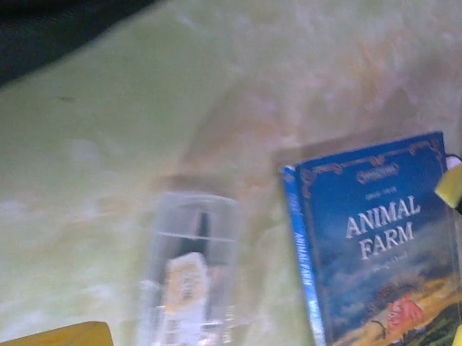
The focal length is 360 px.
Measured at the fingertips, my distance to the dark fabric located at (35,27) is 157 millimetres.
